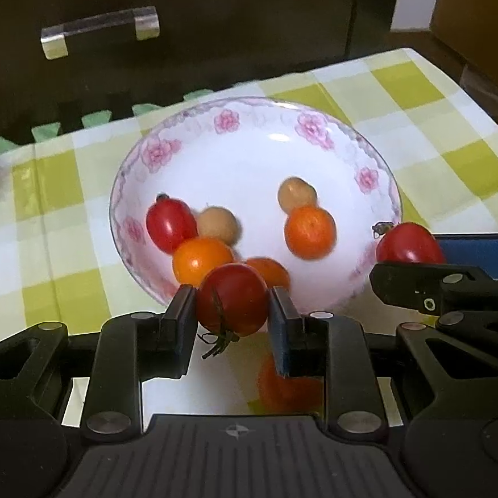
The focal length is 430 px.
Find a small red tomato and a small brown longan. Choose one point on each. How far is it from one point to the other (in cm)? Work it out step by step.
Small red tomato: at (169, 218), depth ≈ 25.2 cm
Small brown longan: at (295, 193), depth ≈ 27.1 cm
Difference in the image plane ≈ 7.9 cm
Depth difference = 27.1 - 25.2 = 1.9 cm
Straight-line distance = sqrt(difference in the image plane^2 + depth difference^2) = sqrt(7.9^2 + 1.9^2) = 8.1 cm
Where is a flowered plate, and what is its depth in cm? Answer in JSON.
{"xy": [229, 154], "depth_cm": 31.7}
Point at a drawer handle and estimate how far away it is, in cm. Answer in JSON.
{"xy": [110, 28], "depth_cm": 29.1}
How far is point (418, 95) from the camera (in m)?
0.376
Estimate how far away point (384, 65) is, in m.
0.398
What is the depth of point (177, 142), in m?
0.308
